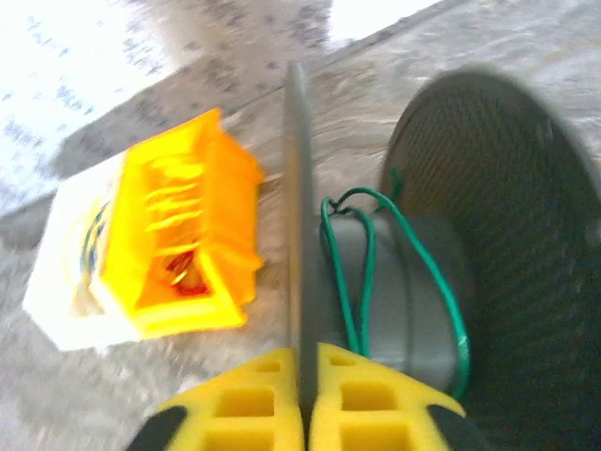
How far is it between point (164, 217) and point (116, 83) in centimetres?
18.4

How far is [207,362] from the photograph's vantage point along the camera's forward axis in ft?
1.06

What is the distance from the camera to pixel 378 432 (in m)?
0.06

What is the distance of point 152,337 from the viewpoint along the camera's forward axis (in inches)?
14.50

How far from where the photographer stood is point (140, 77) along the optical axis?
41.6cm

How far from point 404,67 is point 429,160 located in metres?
0.20

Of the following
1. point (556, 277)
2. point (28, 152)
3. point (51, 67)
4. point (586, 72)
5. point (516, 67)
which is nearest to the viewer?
point (556, 277)

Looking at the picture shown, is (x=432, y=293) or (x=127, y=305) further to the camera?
(x=127, y=305)

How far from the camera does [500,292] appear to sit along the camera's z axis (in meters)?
0.12

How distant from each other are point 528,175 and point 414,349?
0.07 m

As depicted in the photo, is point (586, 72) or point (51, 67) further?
point (51, 67)

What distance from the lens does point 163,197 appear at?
37.4cm

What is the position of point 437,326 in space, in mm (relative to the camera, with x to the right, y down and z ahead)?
(50, 37, 135)

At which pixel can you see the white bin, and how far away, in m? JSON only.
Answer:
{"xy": [57, 282], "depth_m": 0.385}

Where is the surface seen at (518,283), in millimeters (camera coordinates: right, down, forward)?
(68, 18, 114)

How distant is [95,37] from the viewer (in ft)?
1.21

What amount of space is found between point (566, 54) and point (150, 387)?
443 millimetres

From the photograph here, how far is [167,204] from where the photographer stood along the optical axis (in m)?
0.36
